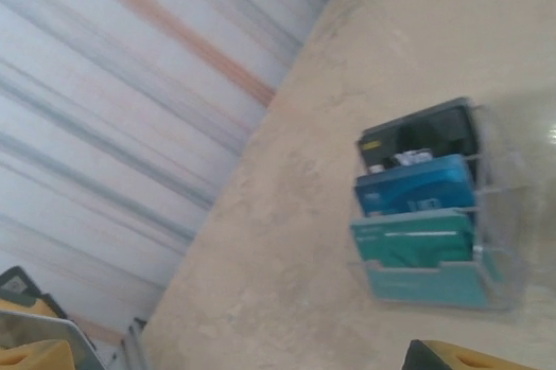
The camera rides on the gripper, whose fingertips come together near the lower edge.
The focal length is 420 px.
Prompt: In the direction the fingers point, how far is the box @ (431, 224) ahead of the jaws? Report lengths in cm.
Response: 16.2cm.

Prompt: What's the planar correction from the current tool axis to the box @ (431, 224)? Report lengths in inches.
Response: Right by 4.7in, then down by 2.1in.

